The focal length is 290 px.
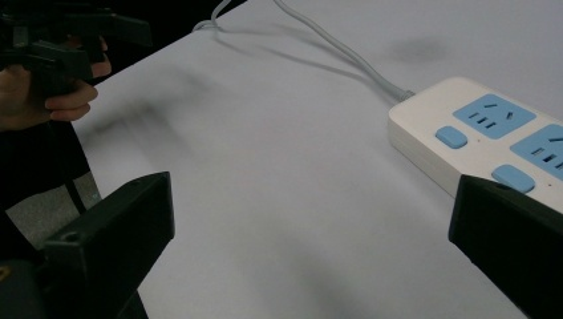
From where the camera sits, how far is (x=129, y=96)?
432 millimetres

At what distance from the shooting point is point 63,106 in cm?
30.1

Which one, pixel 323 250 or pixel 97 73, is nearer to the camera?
pixel 323 250

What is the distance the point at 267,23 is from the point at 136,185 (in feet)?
1.485

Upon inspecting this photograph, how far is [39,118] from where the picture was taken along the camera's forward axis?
0.307m

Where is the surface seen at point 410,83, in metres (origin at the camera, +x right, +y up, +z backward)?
(0.124, 0.073, -0.274)

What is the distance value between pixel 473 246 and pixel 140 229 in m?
0.091

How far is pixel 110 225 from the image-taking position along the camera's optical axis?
0.062 meters

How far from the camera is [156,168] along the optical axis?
29.7 centimetres

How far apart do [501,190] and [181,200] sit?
0.768 ft

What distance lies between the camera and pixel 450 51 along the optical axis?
0.945 ft

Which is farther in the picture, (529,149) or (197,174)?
(197,174)

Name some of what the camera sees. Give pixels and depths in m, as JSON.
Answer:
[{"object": "power strip", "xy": [478, 140], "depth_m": 0.176}]

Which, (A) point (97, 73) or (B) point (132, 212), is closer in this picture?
(B) point (132, 212)

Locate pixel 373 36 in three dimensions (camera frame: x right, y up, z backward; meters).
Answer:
(0.112, 0.149, -0.349)

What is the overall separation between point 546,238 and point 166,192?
9.6 centimetres

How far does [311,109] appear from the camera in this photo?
290 mm

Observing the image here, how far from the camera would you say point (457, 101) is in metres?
0.204
